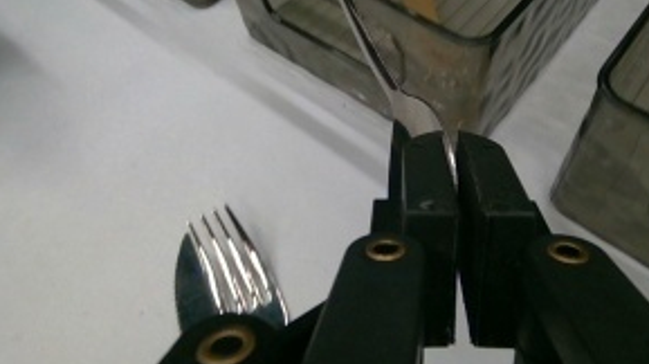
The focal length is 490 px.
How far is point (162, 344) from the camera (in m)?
0.185
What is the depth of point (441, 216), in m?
0.075
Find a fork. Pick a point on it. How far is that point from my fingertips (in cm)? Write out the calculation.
Where the fingertips would meet: pixel (438, 163), depth ≈ 11.2 cm
Fork: pixel (225, 284), depth ≈ 19.7 cm
Ahead = object depth − fingertip depth = 19.7 − 11.2 = 8.5 cm
Right of the fingertips ≈ -7.9 cm
Down from the fingertips ≈ 5.4 cm
Total distance = √(ahead² + right² + down²) = √(8.5² + (-7.9)² + 5.4²) = 12.8 cm
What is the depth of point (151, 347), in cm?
18.5
